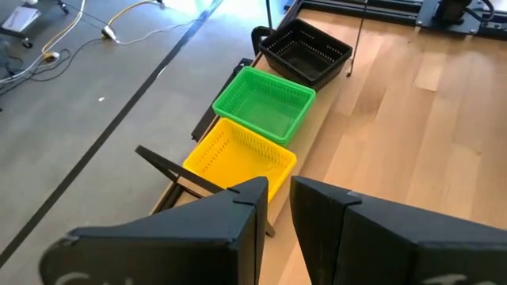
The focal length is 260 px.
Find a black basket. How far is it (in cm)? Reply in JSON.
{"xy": [306, 55], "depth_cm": 58.0}
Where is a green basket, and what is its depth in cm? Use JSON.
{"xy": [263, 101], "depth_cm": 53.6}
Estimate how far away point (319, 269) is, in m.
0.07
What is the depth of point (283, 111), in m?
0.52
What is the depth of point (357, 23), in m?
0.69
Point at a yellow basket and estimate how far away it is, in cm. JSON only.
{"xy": [234, 157], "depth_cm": 50.5}
